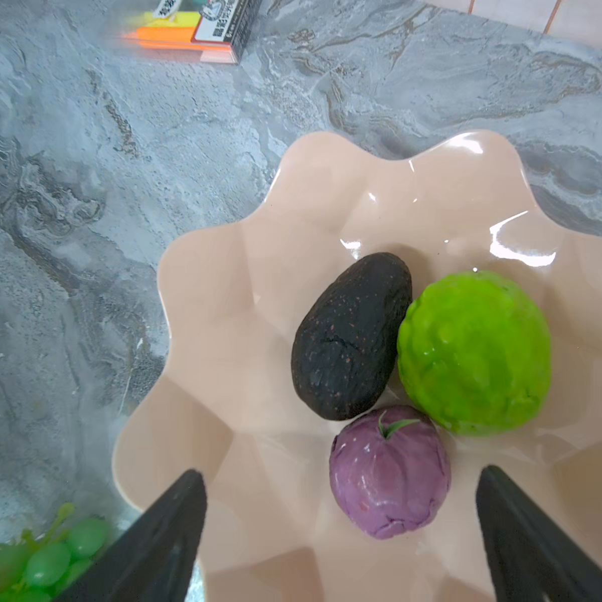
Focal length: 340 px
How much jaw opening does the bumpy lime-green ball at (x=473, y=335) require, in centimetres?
6.5 centimetres

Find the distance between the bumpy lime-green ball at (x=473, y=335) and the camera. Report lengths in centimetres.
13.9 centimetres

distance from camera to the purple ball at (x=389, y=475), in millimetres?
146 millimetres

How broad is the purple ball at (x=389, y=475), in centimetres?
5.5 centimetres

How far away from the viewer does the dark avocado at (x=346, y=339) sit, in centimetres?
16.9 centimetres

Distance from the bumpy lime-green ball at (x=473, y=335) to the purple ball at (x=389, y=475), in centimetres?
6.7 centimetres

